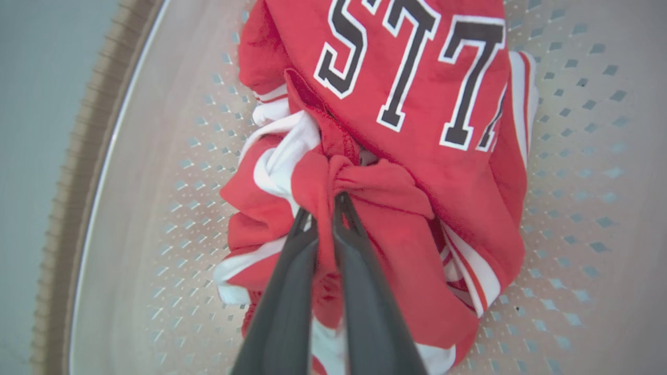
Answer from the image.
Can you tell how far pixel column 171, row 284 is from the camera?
It's roughly 0.170 metres from the lens.
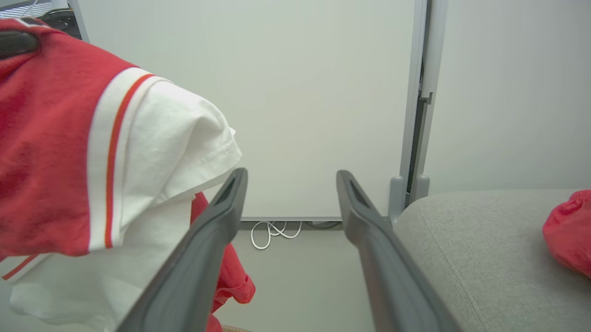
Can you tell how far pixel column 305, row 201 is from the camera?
It's roughly 0.815 metres from the lens.
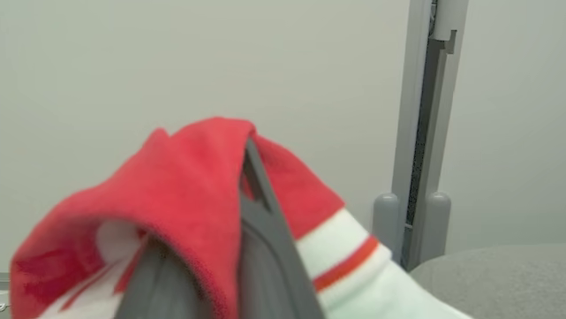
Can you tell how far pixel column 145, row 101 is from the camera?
It's roughly 0.634 metres from the lens.
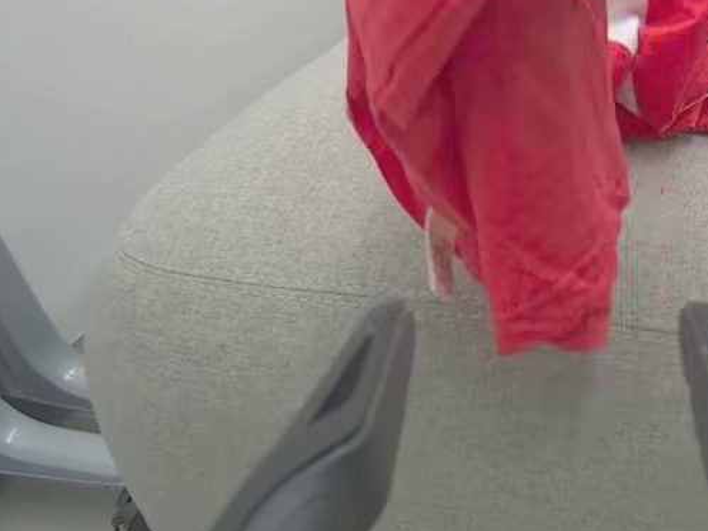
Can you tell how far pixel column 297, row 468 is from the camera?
It's roughly 0.082 metres from the lens.
